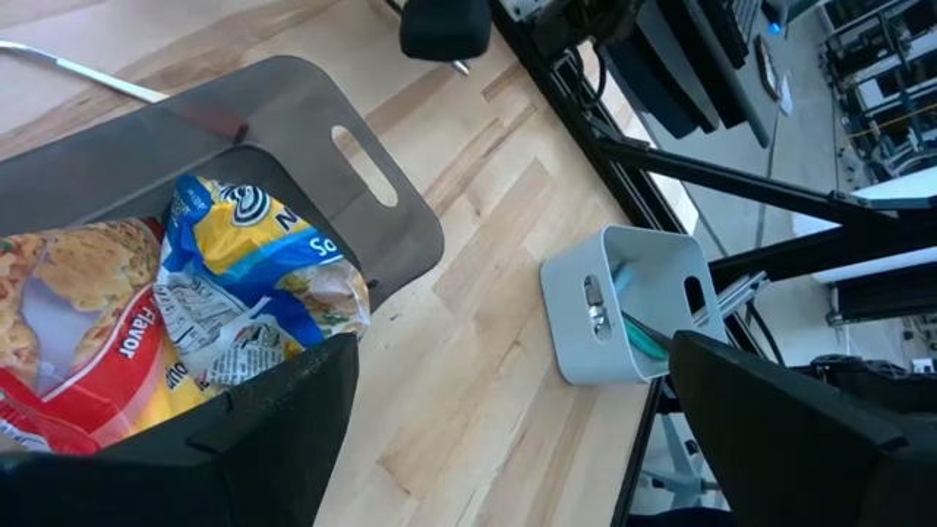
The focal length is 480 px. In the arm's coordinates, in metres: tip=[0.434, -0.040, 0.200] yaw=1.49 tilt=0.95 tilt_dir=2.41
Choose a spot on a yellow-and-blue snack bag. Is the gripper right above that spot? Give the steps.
Yellow-and-blue snack bag: at (261, 290)
Spot straight below the gripper: (244, 404)
Offset right in the picture ≈ -0.027 m (measured parallel to the ground, though from here the point appears right of the landing spot)
Offset up in the picture ≈ 0.037 m
Picture right, in the arm's axes = (cos(yaw), sin(yaw)) = (cos(1.49), sin(1.49)) = (0.081, 0.997)
Picture up, in the arm's axes = (-sin(yaw), cos(yaw)) = (-0.997, 0.081)
Move = offset right · picture right + offset up · picture up = -0.027 · (0.081, 0.997) + 0.037 · (-0.997, 0.081) = (-0.039, -0.024) m
Goal = tip + move = (0.434, -0.040) + (-0.039, -0.024) = (0.395, -0.064) m
Length of the move = √((-0.039)² + (-0.024)²) = 0.046 m
Lined up (within 0.02 m)? 0.046 ≥ 0.02, so no
